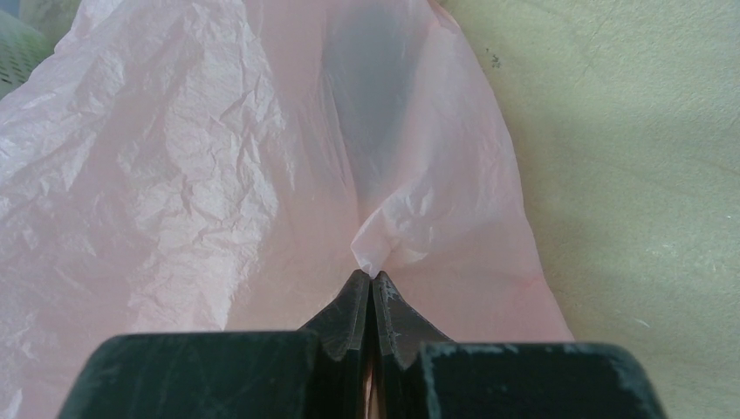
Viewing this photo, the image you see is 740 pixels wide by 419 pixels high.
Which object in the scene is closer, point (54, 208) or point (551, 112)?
point (551, 112)

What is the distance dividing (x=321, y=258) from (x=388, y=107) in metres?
0.09

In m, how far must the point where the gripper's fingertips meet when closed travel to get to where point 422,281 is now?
0.03

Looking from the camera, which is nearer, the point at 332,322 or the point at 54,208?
the point at 332,322

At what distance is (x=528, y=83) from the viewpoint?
182mm

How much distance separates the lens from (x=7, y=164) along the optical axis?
0.26m

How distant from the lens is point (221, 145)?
0.737 feet

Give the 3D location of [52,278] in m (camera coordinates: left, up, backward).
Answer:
(0.217, -0.042, -0.250)

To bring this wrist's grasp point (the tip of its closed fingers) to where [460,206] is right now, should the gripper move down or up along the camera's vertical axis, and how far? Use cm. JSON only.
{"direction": "up", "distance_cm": 3.0}

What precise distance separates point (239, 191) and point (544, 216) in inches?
6.45

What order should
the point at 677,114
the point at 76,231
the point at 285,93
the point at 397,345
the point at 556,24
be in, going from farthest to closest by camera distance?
the point at 76,231
the point at 285,93
the point at 556,24
the point at 677,114
the point at 397,345

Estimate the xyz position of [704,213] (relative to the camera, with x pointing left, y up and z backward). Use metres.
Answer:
(-0.130, 0.001, -0.148)

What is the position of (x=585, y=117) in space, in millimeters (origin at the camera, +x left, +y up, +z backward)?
(-94, 44, -170)

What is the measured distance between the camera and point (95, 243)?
0.25 meters

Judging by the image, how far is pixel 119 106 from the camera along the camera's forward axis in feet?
0.81

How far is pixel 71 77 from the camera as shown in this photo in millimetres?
256

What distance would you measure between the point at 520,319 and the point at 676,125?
103mm

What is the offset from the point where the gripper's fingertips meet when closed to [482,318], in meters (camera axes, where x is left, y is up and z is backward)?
(-0.049, -0.020, -0.020)

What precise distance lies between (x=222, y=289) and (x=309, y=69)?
0.13 meters

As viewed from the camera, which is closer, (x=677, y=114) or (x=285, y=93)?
(x=677, y=114)

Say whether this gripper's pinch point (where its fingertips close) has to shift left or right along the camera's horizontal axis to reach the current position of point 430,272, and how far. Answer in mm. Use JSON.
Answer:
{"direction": "right", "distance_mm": 25}

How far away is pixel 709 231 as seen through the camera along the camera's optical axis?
14.8 cm

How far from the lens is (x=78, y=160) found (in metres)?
0.25

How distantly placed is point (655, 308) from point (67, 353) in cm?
33.5

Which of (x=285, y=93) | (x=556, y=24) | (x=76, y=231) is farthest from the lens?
(x=76, y=231)

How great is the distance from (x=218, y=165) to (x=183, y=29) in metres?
0.09

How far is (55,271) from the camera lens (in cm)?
25.0
